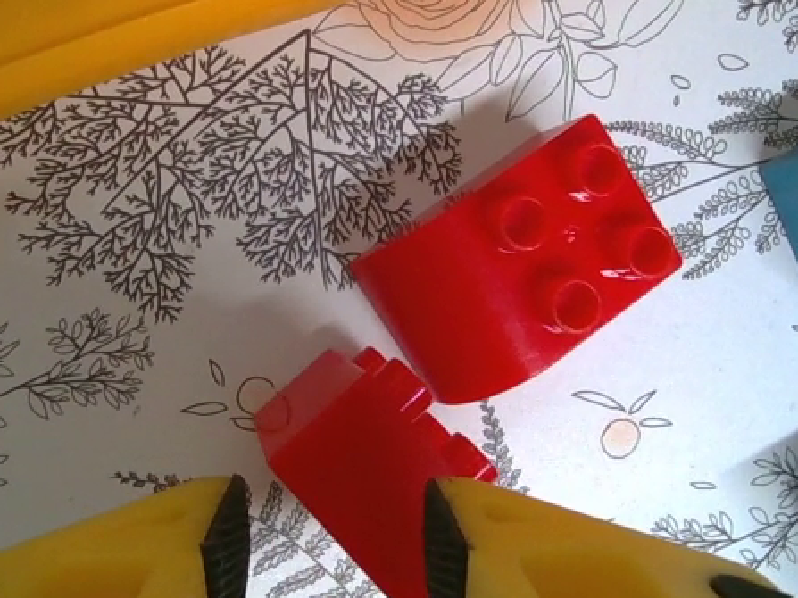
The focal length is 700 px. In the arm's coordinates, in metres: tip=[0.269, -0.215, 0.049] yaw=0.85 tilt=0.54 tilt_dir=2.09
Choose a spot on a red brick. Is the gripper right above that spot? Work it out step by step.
Red brick: pixel (363, 477)
Where the gripper would land: (322, 487)
Error right in the image ≈ 0.006 m
Error up in the image ≈ 0.002 m
Image right, in the arm's axes = (cos(yaw), sin(yaw)) = (cos(0.85), sin(0.85)) = (0.660, 0.751)
Image up, in the arm's axes = (-sin(yaw), cos(yaw)) = (-0.751, 0.660)
Move = error right × image right + error up × image up = 0.006 × (0.660, 0.751) + 0.002 × (-0.751, 0.660) = (0.002, 0.006) m
New position = tip + move = (0.269, -0.215) + (0.002, 0.006) = (0.271, -0.209) m
Length of the move = √(0.002² + 0.006²) = 0.006 m
Lined up (within 0.02 m)? 0.006 < 0.02, so yes
